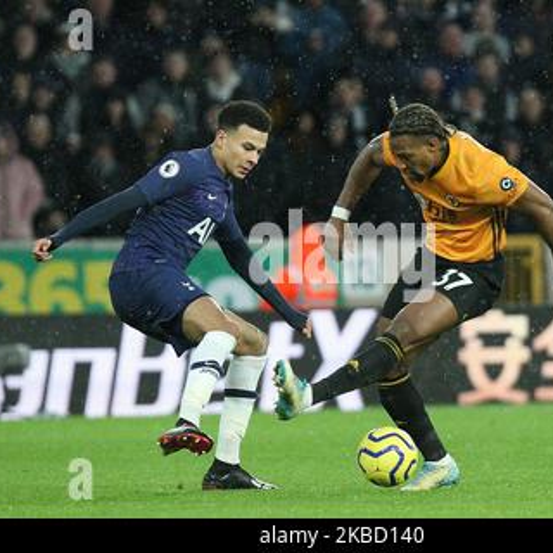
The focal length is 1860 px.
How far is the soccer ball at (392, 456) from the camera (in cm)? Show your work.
Edge pixels: (356, 456), (419, 456)
True span ~ 28.0 cm
Span in pixels = 419 - 356 = 63 px
Depth = focal length * true span / span in pixels = 1860 * 28.0 / 63 = 826.7 cm
